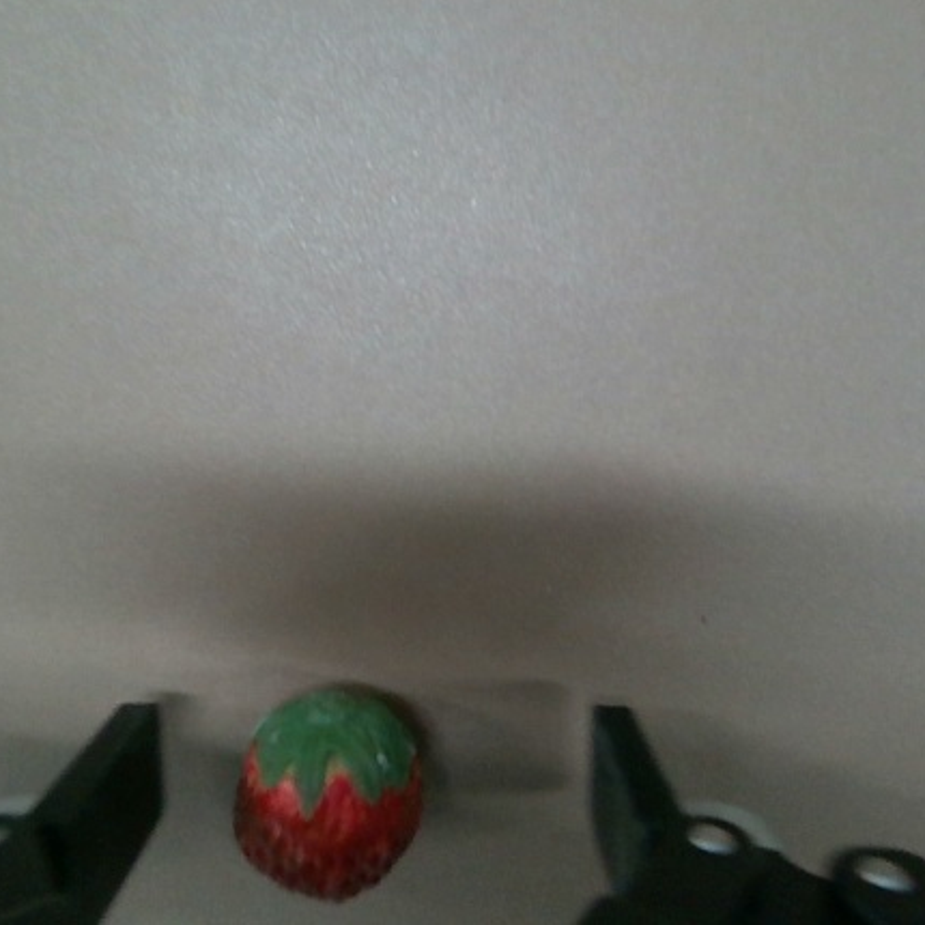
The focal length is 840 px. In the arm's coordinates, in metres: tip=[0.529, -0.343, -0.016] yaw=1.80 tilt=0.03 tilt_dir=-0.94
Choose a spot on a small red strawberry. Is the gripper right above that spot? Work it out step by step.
Small red strawberry: at (328, 797)
Going straight down, the gripper lands at: (376, 733)
Gap right in the picture ≈ -0.004 m
Gap up in the picture ≈ 0.003 m
Picture right, in the arm's axes = (cos(yaw), sin(yaw)) = (cos(1.80), sin(1.80)) = (-0.227, 0.974)
Picture up, in the arm's axes = (-sin(yaw), cos(yaw)) = (-0.974, -0.227)
Move = gap right × picture right + gap up × picture up = -0.004 × (-0.227, 0.974) + 0.003 × (-0.974, -0.227) = (-0.002, -0.005) m
Goal = tip + move = (0.529, -0.343) + (-0.002, -0.005) = (0.527, -0.348) m
Distance to move = √((-0.002)² + (-0.005)²) = 0.005 m
Lined up (within 0.02 m)? 0.005 < 0.02, so yes
